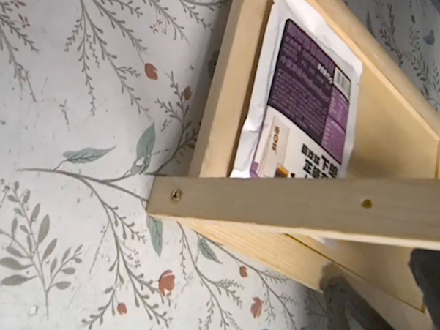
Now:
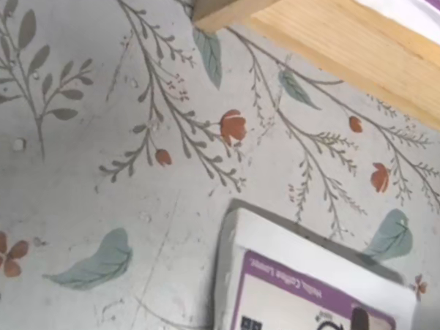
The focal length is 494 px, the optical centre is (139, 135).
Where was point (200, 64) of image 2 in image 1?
[149, 240]
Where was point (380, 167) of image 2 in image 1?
[257, 300]
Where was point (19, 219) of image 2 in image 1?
out of view
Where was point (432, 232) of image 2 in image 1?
out of view
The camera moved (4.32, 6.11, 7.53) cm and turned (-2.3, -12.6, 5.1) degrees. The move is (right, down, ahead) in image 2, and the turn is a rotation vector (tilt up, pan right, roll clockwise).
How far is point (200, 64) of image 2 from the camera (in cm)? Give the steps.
Match in image 1: (149, 240)
Lens distortion: small, but non-square pixels can throw off triangulation
Depth ~ 17.3 cm
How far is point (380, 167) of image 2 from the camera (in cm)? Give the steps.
Match in image 1: (257, 300)
Lens distortion: small, but non-square pixels can throw off triangulation
Depth ~ 20.8 cm
